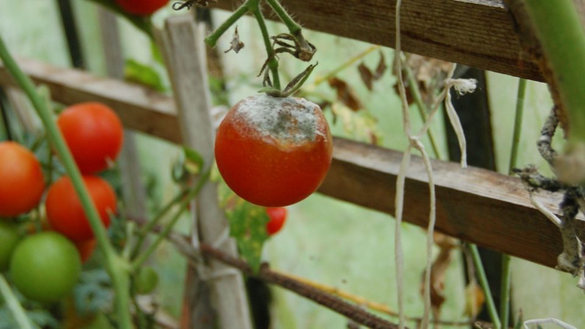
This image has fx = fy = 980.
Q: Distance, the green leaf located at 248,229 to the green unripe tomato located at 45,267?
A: 162 mm
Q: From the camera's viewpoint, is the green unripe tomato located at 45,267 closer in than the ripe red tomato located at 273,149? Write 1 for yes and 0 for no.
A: 0
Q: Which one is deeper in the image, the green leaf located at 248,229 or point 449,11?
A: the green leaf located at 248,229
